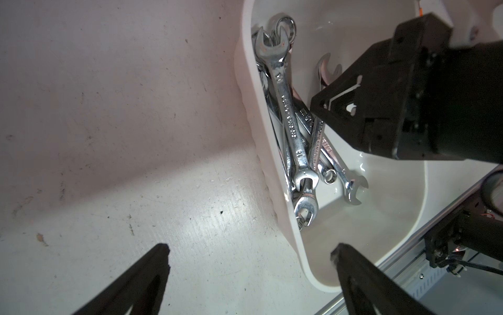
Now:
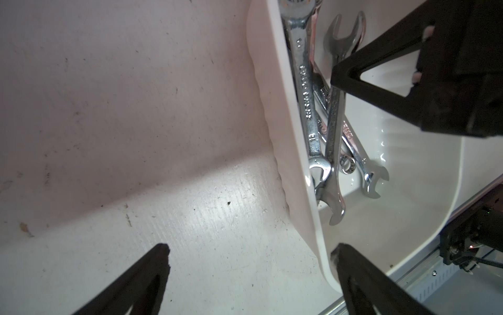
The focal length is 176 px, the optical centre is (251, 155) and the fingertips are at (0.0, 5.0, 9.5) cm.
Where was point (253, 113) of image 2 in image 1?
[242, 132]
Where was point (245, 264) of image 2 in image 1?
[238, 269]
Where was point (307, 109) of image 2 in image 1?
[292, 130]
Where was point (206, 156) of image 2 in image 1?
[200, 171]
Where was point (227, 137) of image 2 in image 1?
[219, 153]
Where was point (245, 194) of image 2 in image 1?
[236, 204]
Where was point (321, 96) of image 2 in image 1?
[303, 119]
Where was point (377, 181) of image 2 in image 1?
[357, 188]
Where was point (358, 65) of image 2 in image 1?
[325, 98]
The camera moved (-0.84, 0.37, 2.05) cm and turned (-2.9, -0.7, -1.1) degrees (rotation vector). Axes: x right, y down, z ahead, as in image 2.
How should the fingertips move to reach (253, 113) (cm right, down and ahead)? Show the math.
Same point in image 1: (242, 132)
Lens distortion: small, but non-square pixels can throw off triangulation
Depth by eye ≈ 15.1 cm
Right of the camera ≈ 0.2 cm
Down from the camera ≈ -3.4 cm
From the fingertips = (right, down, depth) - fingertips = (0.2, -3.4, 15.1) - (0.0, 5.0, 9.5) = (0.2, -8.4, 5.6) cm
Between the fingers? no
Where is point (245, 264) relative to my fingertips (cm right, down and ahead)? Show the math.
Same point in image 1: (238, 269)
Lens distortion: small
With the camera's turn undone = (238, 269) rotated by (2.9, 0.7, 1.1) degrees = (238, 256)
Shift in y = 256 - 264 = -8 px, too small to triangulate
Depth by eye ≈ 17.6 cm
Right of the camera ≈ -0.6 cm
Down from the camera ≈ 10.3 cm
From the fingertips = (right, down, depth) - fingertips = (-0.6, 10.3, 17.6) - (0.0, 5.0, 9.5) = (-0.6, 5.3, 8.1) cm
Between the fingers? no
